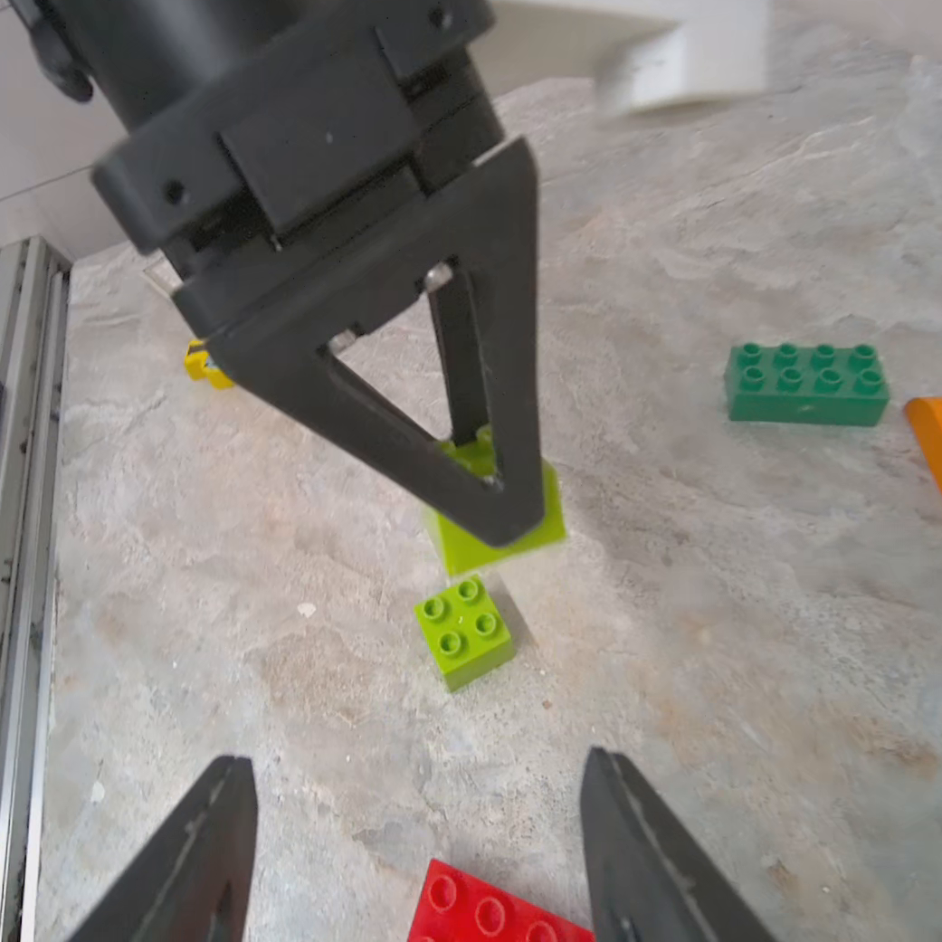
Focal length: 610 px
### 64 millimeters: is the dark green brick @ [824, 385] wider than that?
No

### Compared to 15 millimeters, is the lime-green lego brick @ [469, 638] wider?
Yes

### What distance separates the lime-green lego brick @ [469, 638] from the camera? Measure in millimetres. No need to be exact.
It's 253 millimeters away.

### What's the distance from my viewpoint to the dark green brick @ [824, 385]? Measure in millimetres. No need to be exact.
288 millimeters from the camera.

